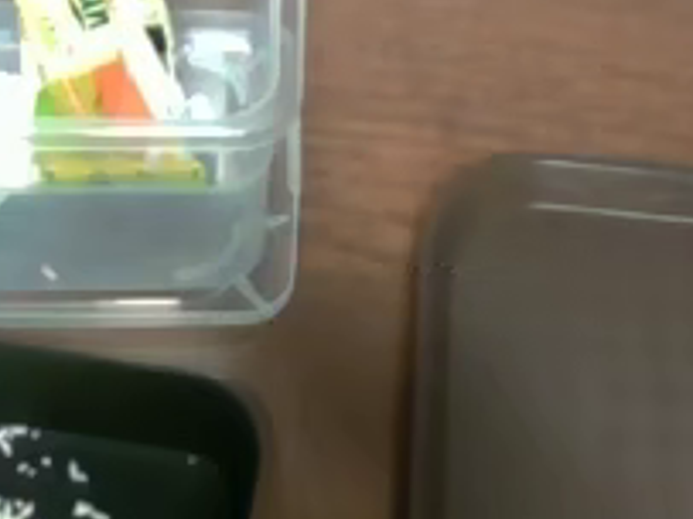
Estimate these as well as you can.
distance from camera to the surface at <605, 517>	35.8 cm
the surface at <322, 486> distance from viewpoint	36.1 cm
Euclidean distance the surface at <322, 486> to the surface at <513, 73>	19.6 cm
